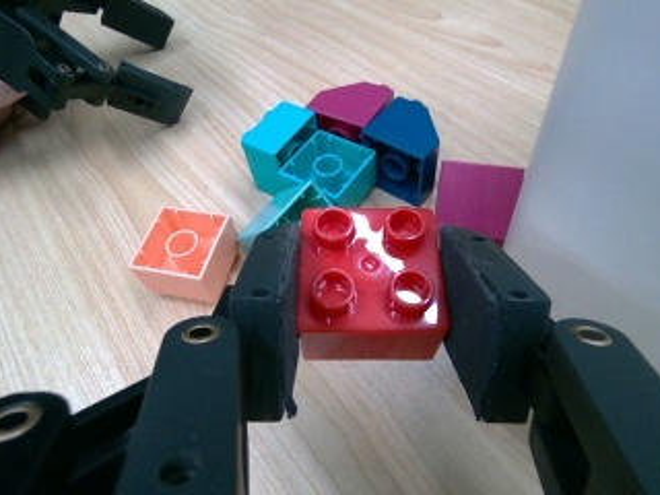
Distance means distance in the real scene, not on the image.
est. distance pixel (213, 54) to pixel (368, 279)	25.7 centimeters
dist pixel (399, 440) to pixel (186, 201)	14.8 centimeters
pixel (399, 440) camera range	15.0 centimeters
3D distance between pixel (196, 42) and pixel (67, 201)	14.8 centimeters
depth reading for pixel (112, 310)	19.1 centimeters
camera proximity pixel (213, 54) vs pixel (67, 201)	Pixel (67, 201)
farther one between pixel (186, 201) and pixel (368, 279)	Pixel (186, 201)
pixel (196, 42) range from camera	31.1 centimeters
